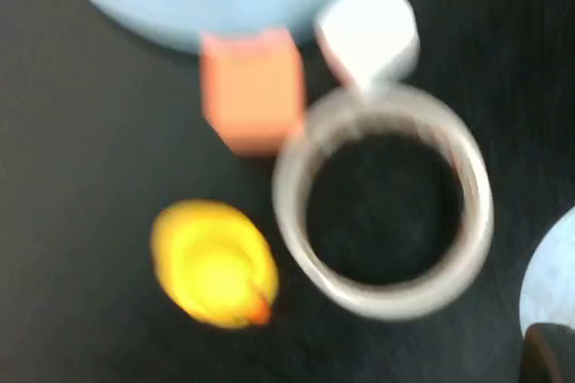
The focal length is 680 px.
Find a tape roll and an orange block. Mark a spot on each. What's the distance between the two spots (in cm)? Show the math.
Tape roll: at (383, 215), depth ≈ 32.0 cm
Orange block: at (251, 90), depth ≈ 30.0 cm
Offset in the image plane ≈ 8.2 cm
Depth offset = 32.0 − 30.0 = 2.0 cm
Distance = √(offset in the image plane² + depth offset²) = √(8.2² + 2.0²) = 8.4 cm
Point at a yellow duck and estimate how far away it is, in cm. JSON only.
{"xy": [215, 265], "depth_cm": 29.7}
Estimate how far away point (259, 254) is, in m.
0.297
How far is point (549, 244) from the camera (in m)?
0.309
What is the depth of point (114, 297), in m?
0.320
